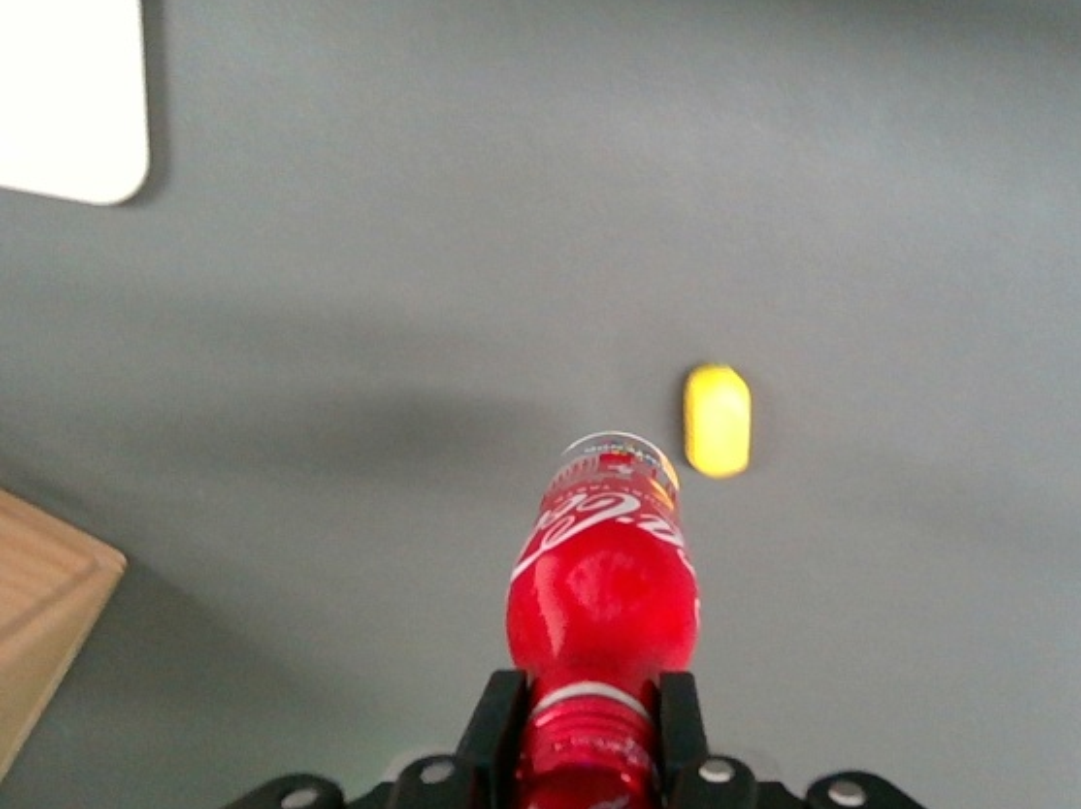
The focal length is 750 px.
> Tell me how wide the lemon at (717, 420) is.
~0.048 m.
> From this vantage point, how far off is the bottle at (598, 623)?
~0.155 m.
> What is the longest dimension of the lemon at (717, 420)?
~0.083 m.
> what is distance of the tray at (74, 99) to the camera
~0.467 m.
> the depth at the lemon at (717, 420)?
~0.521 m.
